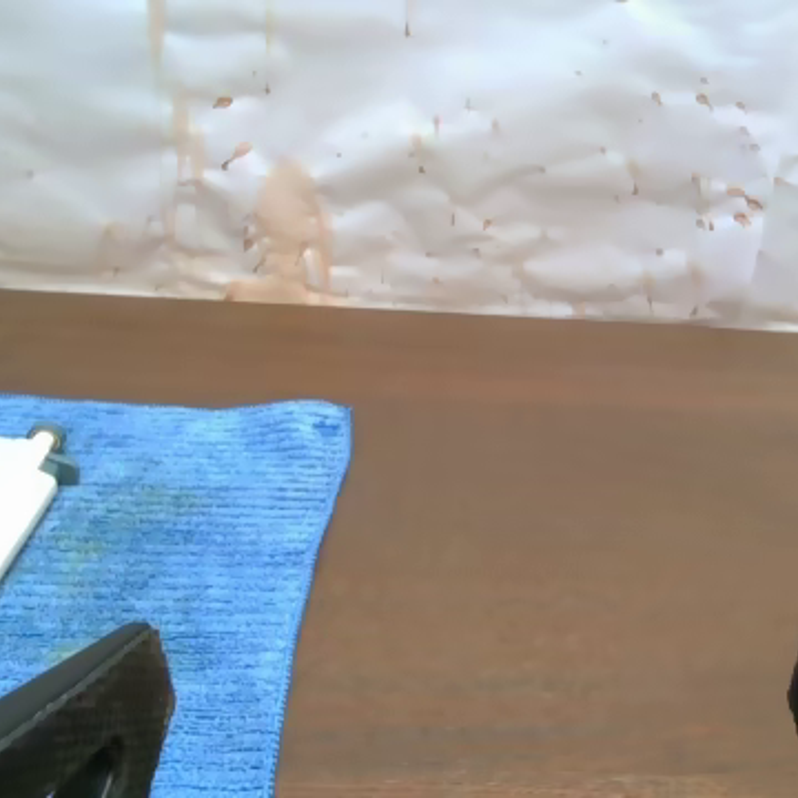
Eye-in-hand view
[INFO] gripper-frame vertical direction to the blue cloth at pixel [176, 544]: down
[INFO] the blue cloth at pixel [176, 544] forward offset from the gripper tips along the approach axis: 0.198 meters
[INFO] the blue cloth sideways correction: left: 0.151 meters
